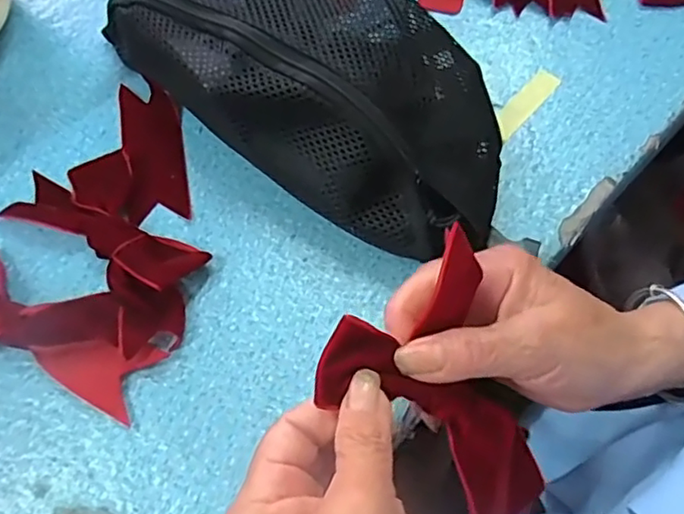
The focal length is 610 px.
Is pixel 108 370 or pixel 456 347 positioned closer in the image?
pixel 456 347

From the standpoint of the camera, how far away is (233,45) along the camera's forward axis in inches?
13.01

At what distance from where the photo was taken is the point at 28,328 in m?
0.334

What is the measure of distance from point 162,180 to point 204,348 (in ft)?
0.369

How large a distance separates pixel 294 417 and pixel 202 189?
18.9 centimetres

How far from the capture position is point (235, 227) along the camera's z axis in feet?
1.233

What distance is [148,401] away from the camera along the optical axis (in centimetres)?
33.3

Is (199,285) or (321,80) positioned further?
(199,285)

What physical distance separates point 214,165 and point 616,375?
26.6cm

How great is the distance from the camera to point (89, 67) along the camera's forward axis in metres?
0.432

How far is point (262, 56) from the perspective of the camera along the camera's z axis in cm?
32.6

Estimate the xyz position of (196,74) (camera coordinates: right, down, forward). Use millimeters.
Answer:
(-82, -102, 340)

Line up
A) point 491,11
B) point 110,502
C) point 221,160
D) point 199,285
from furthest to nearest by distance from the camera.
point 491,11 > point 221,160 > point 199,285 > point 110,502

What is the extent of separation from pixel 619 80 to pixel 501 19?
95 millimetres

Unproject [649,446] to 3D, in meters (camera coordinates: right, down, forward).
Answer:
(0.165, 0.102, 0.324)

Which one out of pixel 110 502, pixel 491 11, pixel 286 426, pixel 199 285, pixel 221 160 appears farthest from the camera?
pixel 491 11

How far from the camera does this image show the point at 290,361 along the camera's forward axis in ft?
1.116

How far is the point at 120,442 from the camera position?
0.325 m

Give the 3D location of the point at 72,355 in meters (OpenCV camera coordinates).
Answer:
(-0.146, 0.053, 0.337)

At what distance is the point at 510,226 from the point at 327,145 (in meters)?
0.125

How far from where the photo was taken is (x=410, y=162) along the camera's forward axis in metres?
0.324

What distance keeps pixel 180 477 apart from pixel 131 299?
10.1cm

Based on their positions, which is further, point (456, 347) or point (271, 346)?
point (271, 346)
